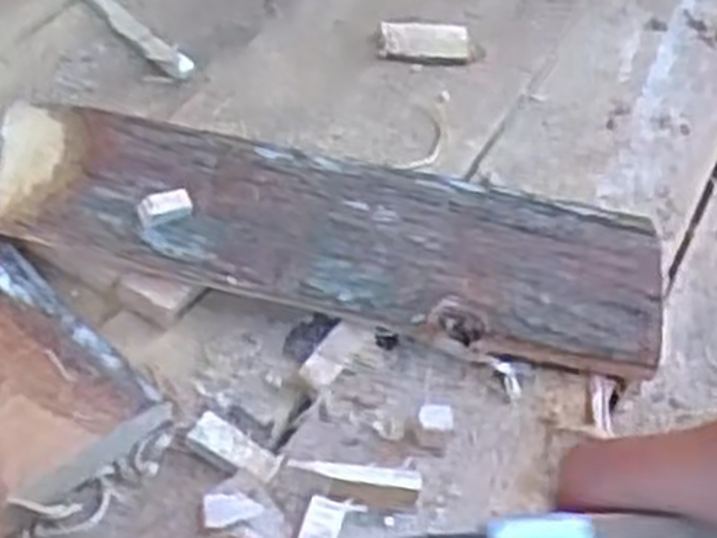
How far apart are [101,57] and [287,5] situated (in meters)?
0.101

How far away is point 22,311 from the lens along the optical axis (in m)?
0.381

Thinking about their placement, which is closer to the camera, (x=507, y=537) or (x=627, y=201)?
(x=507, y=537)

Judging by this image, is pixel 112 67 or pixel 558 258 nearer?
pixel 558 258

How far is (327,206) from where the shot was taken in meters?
0.420

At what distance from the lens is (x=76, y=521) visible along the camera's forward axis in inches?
13.97

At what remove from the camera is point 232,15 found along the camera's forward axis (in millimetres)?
555

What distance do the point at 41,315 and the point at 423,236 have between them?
0.139 metres

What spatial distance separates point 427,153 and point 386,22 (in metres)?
0.083

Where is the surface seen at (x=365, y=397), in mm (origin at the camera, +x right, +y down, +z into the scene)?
(2, 45, 399)

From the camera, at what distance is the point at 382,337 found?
408 mm

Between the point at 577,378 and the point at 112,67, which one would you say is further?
the point at 112,67

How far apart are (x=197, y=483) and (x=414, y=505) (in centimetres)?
7.0

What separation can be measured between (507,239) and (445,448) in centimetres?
8.4

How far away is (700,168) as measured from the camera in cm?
49.7

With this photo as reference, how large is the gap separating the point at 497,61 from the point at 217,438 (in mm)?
253

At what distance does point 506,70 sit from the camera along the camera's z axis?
0.534 meters

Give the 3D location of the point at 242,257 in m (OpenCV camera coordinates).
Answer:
(-0.042, -0.004, 0.407)

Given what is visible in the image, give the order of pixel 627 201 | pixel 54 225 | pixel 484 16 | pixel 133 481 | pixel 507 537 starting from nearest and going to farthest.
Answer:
1. pixel 507 537
2. pixel 133 481
3. pixel 54 225
4. pixel 627 201
5. pixel 484 16

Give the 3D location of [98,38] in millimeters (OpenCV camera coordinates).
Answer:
(-122, -108, 528)

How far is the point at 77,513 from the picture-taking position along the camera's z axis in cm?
35.5

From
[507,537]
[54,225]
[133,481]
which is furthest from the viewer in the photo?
[54,225]

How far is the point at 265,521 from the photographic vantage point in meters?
0.350
